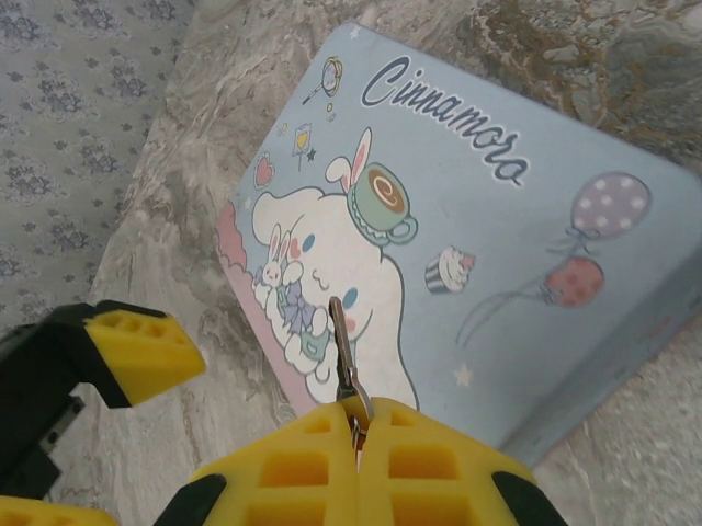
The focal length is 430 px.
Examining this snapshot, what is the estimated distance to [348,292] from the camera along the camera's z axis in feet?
0.493

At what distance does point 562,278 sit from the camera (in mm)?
104

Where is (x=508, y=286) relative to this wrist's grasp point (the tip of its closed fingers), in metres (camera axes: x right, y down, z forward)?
(0.040, -0.029, 0.019)

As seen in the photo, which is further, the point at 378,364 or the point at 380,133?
the point at 380,133

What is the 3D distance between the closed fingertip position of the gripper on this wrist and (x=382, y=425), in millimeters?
16

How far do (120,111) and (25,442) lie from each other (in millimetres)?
523

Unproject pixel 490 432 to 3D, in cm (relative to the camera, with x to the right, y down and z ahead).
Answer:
(3.5, 4.2, 10.6)

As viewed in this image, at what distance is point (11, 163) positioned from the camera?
0.534 meters

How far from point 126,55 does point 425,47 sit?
0.504m

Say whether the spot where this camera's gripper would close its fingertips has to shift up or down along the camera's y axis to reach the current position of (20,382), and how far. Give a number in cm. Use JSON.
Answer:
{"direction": "down", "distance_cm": 2.1}

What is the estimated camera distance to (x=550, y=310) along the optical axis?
10.4cm

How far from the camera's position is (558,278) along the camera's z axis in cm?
10.4

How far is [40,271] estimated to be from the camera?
1.921ft

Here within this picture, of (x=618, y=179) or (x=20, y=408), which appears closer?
(x=618, y=179)

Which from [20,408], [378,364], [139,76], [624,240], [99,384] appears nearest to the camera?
[624,240]

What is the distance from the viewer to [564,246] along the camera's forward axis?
0.345ft

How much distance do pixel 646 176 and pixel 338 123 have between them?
0.376 ft

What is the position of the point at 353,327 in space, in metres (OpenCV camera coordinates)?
(0.000, 0.022, 0.145)

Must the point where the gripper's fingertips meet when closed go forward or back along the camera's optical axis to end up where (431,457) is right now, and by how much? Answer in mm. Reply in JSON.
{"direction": "back", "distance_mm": 22}

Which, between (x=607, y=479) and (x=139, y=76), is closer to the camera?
(x=607, y=479)

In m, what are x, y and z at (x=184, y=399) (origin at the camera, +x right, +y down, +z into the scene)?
(-0.136, 0.111, 0.347)

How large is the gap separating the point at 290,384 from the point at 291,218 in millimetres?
68

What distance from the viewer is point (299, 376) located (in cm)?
15.7

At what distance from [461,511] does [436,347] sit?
6.5cm

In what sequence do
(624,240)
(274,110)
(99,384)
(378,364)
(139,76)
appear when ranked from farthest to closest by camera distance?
(139,76) > (274,110) > (99,384) > (378,364) > (624,240)

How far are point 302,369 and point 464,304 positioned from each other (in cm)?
6.8

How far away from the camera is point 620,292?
0.311 feet
